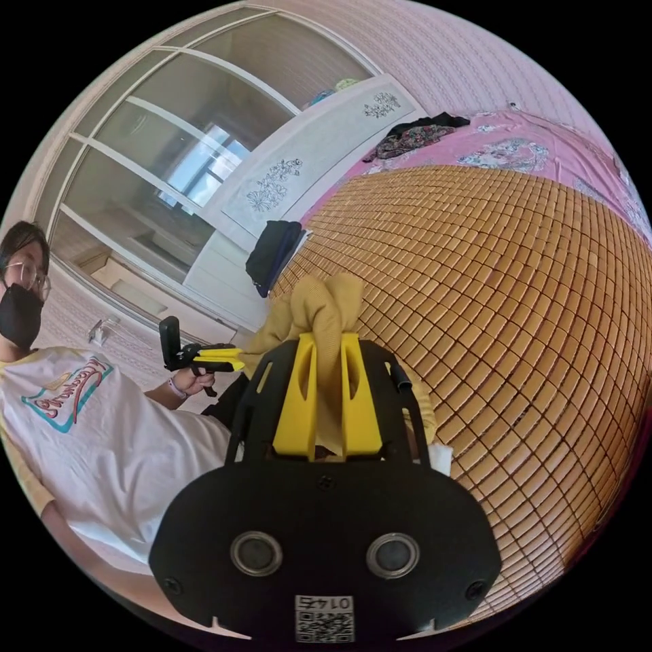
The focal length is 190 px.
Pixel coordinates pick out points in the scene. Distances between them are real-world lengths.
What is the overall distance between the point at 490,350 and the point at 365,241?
1.716 ft

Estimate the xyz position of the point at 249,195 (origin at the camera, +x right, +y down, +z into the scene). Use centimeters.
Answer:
(-53.9, -94.7, 106.7)

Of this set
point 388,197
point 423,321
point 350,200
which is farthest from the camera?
point 350,200

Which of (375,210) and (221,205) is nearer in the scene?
(375,210)

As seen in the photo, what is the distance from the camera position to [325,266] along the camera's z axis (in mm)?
703

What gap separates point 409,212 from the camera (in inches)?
20.70

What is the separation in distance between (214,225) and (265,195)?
0.42 metres

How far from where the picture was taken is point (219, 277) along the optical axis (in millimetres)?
1450

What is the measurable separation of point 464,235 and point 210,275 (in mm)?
1713

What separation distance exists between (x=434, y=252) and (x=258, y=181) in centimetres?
129.1

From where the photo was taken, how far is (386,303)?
42.9 centimetres

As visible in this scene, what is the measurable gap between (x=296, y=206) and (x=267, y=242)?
502 mm

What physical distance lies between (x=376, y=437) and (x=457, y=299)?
1.216 ft

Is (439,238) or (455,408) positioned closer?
(455,408)

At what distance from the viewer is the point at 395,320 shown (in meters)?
0.39

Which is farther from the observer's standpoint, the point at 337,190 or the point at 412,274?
the point at 337,190

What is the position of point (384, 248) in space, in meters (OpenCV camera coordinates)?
(0.175, -0.250, 0.528)

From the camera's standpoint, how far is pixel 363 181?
0.92 meters

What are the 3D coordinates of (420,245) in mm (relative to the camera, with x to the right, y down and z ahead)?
(247, -228, 439)

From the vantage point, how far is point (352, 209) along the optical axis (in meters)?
0.81

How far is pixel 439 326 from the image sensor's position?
323 millimetres

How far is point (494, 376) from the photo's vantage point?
0.22 meters

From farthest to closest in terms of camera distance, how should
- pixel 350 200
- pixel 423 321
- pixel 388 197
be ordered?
pixel 350 200, pixel 388 197, pixel 423 321
